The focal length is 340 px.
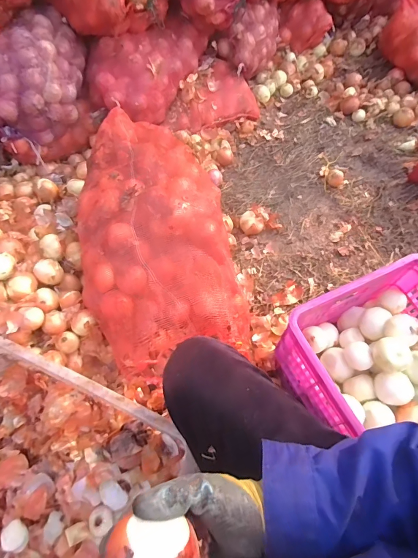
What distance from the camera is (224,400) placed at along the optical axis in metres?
0.432

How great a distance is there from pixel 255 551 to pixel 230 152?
1244mm

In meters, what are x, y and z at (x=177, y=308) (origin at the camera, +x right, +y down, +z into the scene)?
(-0.074, 0.070, 0.795)

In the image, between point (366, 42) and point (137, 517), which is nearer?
point (137, 517)

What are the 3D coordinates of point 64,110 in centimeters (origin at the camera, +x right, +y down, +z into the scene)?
(-48.4, -56.7, 113.4)

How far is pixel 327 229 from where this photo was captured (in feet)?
3.619

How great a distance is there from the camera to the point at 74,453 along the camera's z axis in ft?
2.174

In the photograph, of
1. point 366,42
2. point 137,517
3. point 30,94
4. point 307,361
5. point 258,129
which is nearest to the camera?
point 137,517

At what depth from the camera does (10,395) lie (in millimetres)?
752

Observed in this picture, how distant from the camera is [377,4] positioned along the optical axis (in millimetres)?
1670

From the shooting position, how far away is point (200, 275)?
2.726 ft

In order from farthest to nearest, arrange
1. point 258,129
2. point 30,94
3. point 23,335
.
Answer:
point 258,129 > point 30,94 > point 23,335

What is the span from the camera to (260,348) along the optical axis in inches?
34.86

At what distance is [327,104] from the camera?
1496mm

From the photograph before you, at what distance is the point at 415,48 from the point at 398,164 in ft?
1.910

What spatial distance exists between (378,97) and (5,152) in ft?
5.126

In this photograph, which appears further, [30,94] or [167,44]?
[167,44]

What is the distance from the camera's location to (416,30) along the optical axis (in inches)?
55.58

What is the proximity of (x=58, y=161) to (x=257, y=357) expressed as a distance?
3.415 ft

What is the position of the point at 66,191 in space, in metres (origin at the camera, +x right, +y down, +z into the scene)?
(-0.511, -0.314, 1.214)

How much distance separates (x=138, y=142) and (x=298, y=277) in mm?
637

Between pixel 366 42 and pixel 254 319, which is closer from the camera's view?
pixel 254 319

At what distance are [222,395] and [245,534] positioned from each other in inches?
5.96
